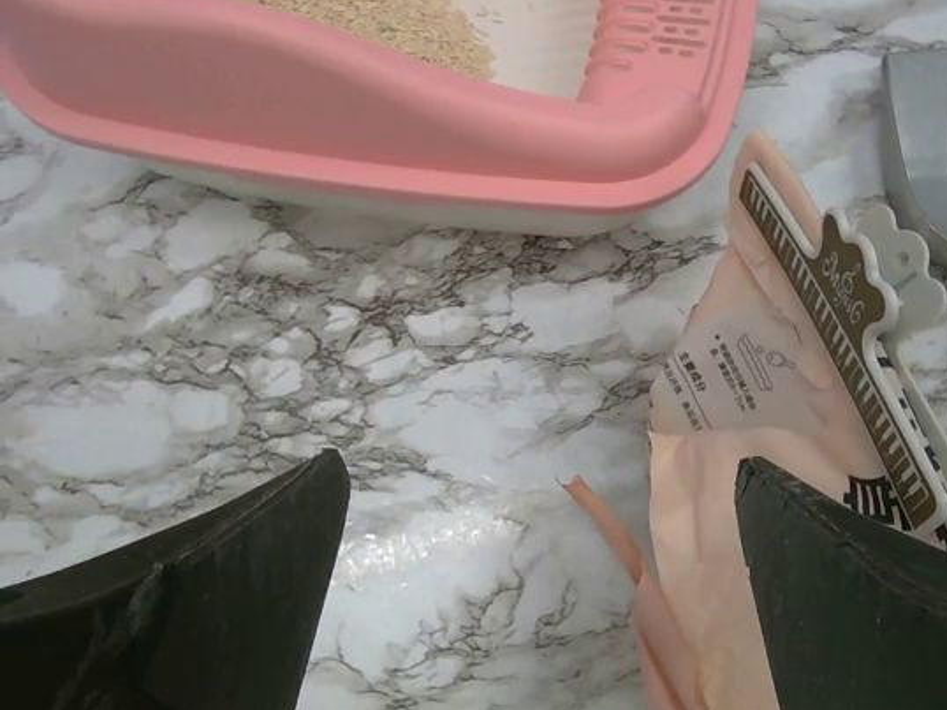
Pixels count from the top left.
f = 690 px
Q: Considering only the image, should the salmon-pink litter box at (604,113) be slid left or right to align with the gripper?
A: left
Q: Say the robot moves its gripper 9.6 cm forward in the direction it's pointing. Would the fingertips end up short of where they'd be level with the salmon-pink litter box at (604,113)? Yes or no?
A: yes
